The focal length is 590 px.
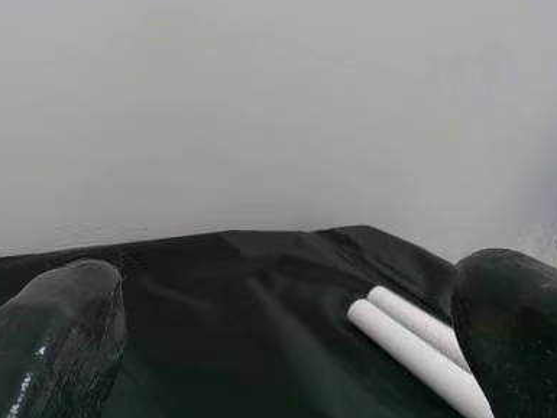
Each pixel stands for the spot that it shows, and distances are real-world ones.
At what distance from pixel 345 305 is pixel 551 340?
0.549 meters

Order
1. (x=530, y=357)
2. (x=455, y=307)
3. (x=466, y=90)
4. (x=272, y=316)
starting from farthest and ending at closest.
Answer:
1. (x=466, y=90)
2. (x=272, y=316)
3. (x=455, y=307)
4. (x=530, y=357)

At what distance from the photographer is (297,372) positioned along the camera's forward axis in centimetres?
48.0

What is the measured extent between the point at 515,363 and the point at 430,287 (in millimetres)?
662

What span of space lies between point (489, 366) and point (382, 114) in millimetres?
733

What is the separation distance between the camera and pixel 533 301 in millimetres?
77

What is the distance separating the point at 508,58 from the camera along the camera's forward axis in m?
0.864

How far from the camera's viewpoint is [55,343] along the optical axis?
0.065 meters

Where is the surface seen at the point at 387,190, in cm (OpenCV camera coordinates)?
(15.2, -2.6, 85.1)

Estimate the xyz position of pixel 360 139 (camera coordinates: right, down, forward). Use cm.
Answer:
(10.8, -9.1, 79.6)

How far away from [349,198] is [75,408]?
76.5cm

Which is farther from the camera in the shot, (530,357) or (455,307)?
(455,307)

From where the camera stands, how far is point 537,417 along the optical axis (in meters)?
0.076

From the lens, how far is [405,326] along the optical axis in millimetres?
582

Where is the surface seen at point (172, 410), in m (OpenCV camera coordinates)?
(-0.073, 0.139, 0.399)

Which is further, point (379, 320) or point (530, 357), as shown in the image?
point (379, 320)

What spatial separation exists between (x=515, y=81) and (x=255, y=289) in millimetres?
538

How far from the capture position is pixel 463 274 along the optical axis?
97mm

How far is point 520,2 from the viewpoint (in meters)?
0.836

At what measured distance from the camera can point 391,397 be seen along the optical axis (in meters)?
0.477

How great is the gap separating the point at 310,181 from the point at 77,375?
712 mm

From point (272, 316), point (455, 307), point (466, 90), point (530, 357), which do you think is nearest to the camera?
point (530, 357)
